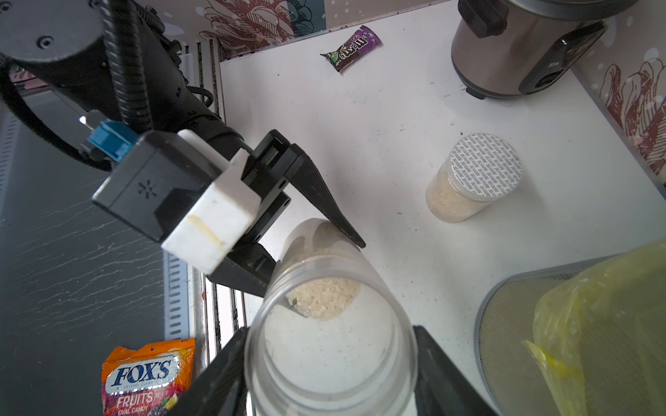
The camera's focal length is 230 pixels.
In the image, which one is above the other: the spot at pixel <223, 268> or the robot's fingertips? The spot at pixel <223, 268> appears above the robot's fingertips in the image.
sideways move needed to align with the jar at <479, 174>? From here, 7.2 in right.
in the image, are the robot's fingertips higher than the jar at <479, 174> No.
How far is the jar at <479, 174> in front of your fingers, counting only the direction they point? 8.4 in ahead.
